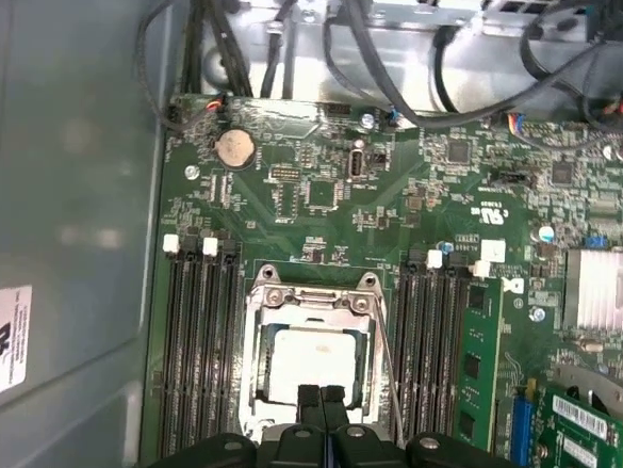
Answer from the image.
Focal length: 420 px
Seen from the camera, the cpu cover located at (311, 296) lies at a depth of 224 mm.
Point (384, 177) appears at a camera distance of 235 mm.
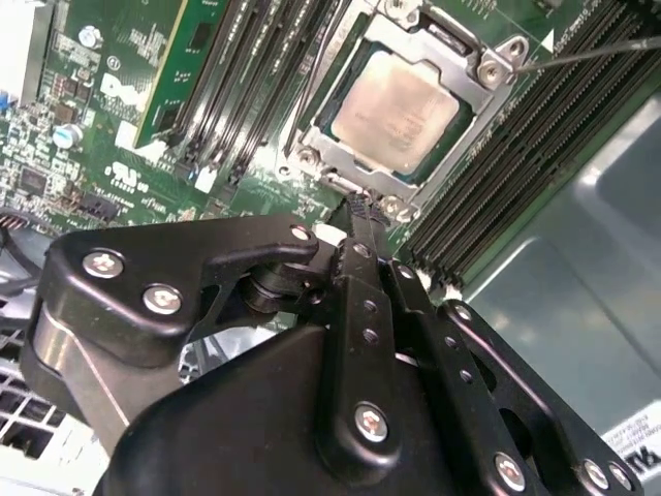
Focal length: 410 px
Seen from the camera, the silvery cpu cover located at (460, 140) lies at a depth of 180 mm.
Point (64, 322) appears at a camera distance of 66 mm.
